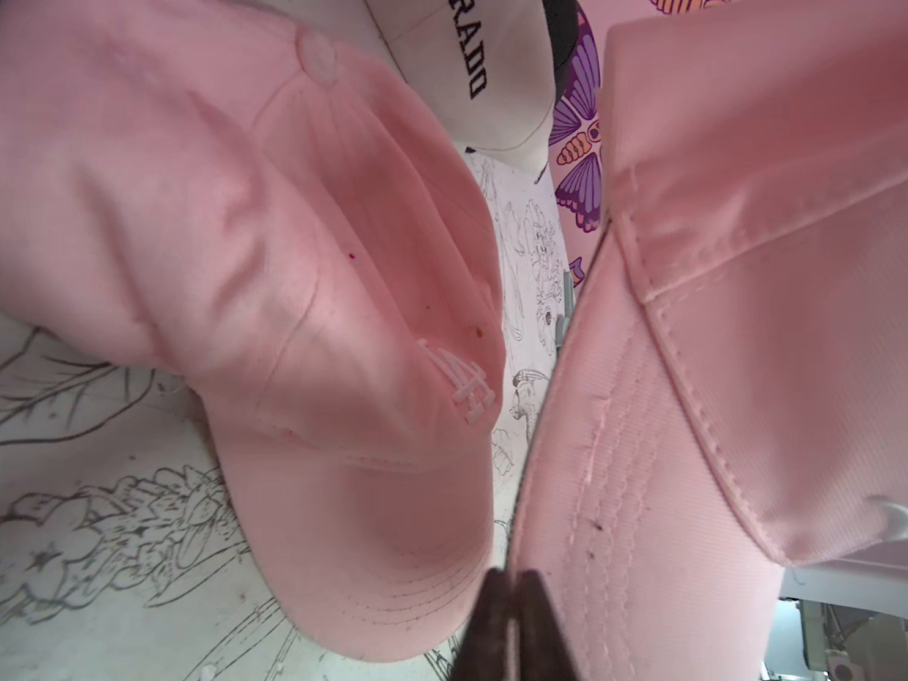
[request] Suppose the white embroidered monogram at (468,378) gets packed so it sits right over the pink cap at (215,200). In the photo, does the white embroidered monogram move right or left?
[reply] left
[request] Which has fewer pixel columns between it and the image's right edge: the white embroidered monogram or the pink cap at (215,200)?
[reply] the white embroidered monogram
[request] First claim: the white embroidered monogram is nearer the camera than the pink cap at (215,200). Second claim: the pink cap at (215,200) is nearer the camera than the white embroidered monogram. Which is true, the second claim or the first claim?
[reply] the second claim
